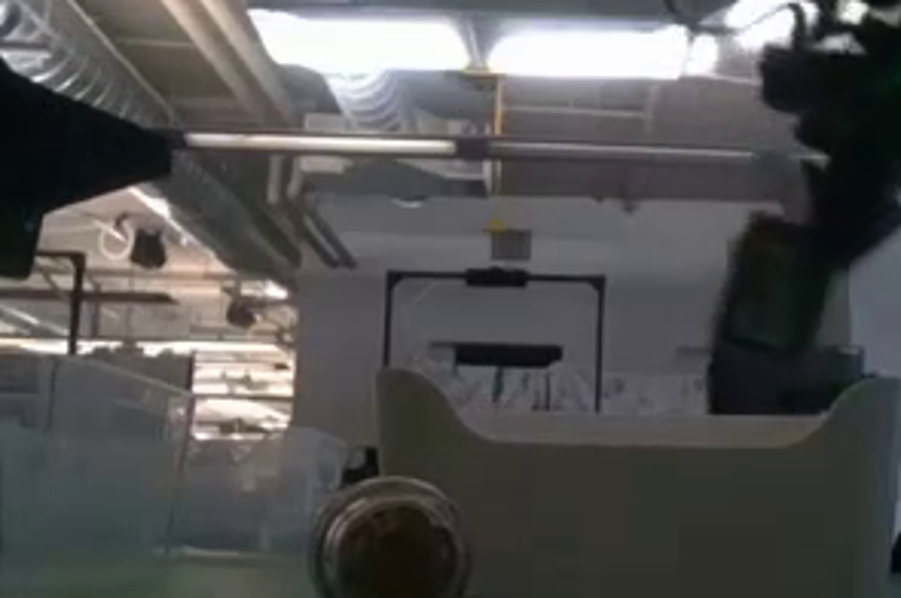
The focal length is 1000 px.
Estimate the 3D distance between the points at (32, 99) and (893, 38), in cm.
41.1
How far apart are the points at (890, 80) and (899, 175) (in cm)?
8.5
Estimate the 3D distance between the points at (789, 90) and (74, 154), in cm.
36.6
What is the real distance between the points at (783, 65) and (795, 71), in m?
0.008
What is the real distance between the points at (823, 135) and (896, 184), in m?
0.042
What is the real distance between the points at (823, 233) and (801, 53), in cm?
9.6
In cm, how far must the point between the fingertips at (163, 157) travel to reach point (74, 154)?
3.2
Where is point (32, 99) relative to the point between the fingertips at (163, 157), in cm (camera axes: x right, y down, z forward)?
-4.0, -1.6, -2.2
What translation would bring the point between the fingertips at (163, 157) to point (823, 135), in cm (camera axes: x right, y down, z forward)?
28.3, -3.4, 9.0
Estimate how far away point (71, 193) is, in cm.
39.1
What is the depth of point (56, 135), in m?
0.373
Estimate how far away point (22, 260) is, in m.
0.461
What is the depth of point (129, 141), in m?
0.385
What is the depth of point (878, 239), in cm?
58.6
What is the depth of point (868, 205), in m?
0.536
